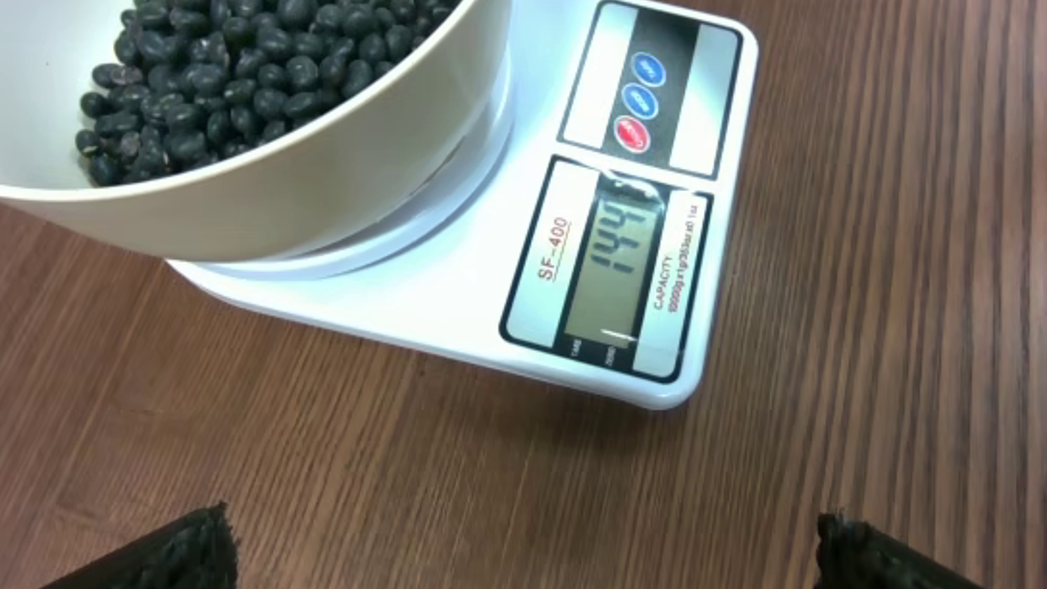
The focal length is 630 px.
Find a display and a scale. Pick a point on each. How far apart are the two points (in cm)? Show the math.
Display: pixel (626, 220), depth ≈ 20.4 cm
Scale: pixel (536, 270), depth ≈ 19.8 cm
Offset in the image plane ≈ 3.4 cm
Depth offset = 20.4 − 19.8 = 0.6 cm
Total distance = √(offset in the image plane² + depth offset²) = √(3.4² + 0.6²) = 3.5 cm
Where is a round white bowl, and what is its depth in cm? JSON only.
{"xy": [20, 35], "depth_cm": 19.0}
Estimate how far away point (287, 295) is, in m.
0.205
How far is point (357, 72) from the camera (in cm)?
18.3
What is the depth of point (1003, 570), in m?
0.176
